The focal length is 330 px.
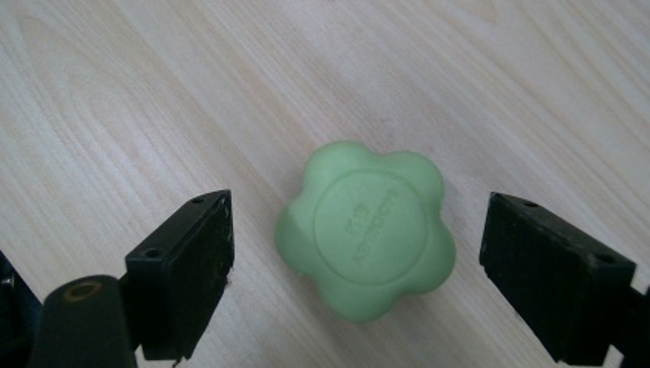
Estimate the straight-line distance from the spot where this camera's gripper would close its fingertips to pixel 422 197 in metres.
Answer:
0.03

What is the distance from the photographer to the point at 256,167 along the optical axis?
0.15 metres

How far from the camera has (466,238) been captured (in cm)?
14.8

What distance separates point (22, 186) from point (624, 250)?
0.27 m

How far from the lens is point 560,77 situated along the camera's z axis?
15.4 centimetres

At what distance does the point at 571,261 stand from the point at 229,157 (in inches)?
5.06

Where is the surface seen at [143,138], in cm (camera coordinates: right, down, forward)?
(-8.3, -2.1, 15.2)

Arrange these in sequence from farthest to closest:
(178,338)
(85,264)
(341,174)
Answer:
(85,264) → (341,174) → (178,338)

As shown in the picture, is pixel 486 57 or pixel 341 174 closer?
pixel 341 174

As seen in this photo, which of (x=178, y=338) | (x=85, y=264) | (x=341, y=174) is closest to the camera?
(x=178, y=338)

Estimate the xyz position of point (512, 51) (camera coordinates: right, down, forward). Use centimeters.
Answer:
(8.8, -6.2, 15.5)

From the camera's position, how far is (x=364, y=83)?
0.15 m

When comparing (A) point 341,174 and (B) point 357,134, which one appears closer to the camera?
(A) point 341,174

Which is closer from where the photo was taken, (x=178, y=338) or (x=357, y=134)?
(x=178, y=338)

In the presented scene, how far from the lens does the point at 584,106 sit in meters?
0.15

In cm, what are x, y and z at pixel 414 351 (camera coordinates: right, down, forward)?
(3.9, 7.3, 14.3)

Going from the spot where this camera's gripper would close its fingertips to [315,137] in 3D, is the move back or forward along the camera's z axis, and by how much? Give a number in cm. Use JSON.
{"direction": "forward", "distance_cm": 3.9}

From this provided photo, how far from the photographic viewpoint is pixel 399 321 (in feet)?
0.47

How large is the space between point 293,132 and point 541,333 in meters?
0.12

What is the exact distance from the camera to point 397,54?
15.5 cm

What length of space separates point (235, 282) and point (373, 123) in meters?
0.09

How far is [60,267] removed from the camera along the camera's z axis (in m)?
0.15

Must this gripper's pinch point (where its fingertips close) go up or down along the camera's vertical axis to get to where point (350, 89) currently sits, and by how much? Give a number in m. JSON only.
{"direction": "up", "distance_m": 0.050}

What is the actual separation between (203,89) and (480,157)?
13.1cm

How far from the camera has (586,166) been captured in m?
0.15

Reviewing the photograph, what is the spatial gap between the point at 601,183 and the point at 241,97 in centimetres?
16.9

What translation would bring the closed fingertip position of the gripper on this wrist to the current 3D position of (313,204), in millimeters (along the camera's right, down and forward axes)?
(-13, 1, 2)
